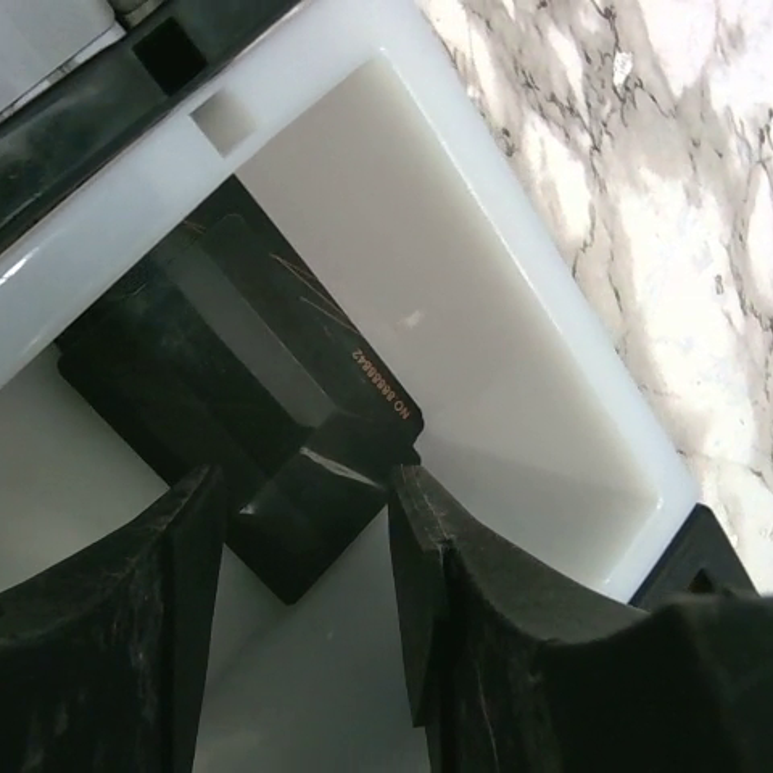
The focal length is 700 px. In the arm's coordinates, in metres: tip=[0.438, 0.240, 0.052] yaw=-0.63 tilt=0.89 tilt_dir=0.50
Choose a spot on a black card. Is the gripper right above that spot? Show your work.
Black card: pixel (248, 347)
Going straight down, the gripper lands at: (259, 456)
Offset right in the picture ≈ -0.004 m
Offset up in the picture ≈ 0.027 m
Picture right, in the arm's axes = (cos(yaw), sin(yaw)) = (cos(-0.63), sin(-0.63)) = (0.808, -0.589)
Picture up, in the arm's axes = (-sin(yaw), cos(yaw)) = (0.589, 0.808)
Move = offset right · picture right + offset up · picture up = -0.004 · (0.808, -0.589) + 0.027 · (0.589, 0.808) = (0.013, 0.024) m
New position = tip + move = (0.438, 0.240) + (0.013, 0.024) = (0.451, 0.264) m
Length of the move = √(0.013² + 0.024²) = 0.027 m
Lined up (within 0.02 m)? 0.027 ≥ 0.02, so no
